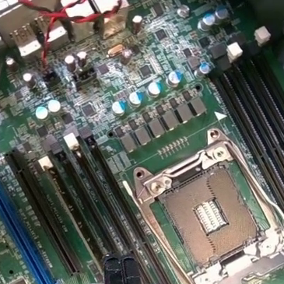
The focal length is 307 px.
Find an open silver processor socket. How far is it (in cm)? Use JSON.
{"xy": [207, 210], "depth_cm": 20.4}
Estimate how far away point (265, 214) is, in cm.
20.4
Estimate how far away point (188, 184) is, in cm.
20.2
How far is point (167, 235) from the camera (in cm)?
20.4
